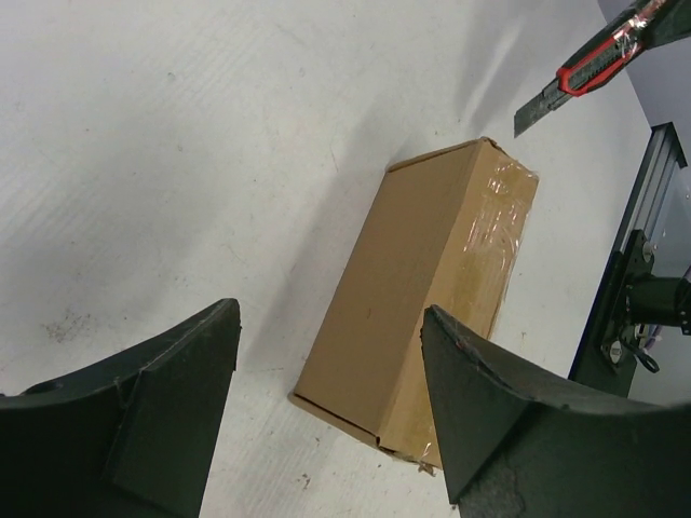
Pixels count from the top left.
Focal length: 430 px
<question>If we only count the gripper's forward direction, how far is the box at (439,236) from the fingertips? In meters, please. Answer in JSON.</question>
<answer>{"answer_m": 0.080}</answer>
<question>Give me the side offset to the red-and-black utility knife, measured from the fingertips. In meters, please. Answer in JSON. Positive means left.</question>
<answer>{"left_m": -0.220}</answer>
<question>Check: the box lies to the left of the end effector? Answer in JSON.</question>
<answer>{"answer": false}</answer>
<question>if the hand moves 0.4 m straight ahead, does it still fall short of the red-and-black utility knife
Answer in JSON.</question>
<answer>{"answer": false}</answer>
